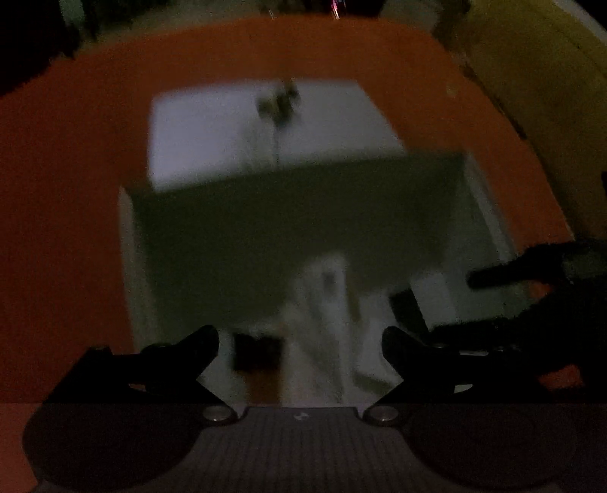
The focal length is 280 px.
The pale open box @ (x=131, y=265) and pixel (x=460, y=269): distance? Answer: 14.6 inches
Is it the case that pixel (x=109, y=322) is closer to the camera than the white sheet @ (x=212, y=132)? (yes/no) Answer: Yes
Tell me how far it is between pixel (x=454, y=275) and the white sheet @ (x=212, y=132). Answer: 15.6 inches
What's the distance from my viewpoint to pixel (x=297, y=277)? Answer: 12.6 inches
If you stretched a string from pixel (x=375, y=367) straight to pixel (x=109, y=322), how long would it be? Answer: 12.5 inches
